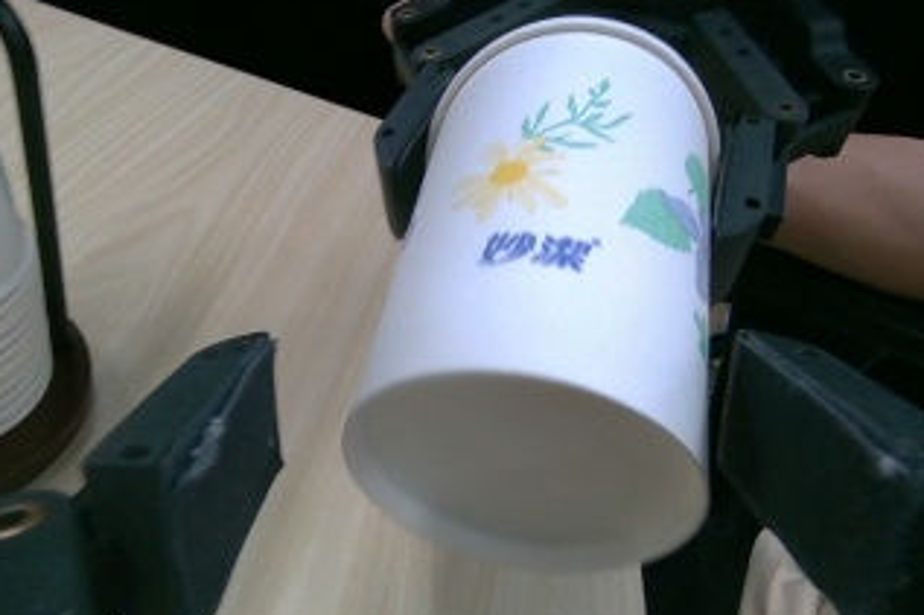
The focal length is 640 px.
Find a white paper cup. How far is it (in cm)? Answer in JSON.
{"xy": [523, 438], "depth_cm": 9.1}
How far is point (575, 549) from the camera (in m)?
0.109
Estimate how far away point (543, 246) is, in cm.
9.3
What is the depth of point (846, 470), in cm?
6.9
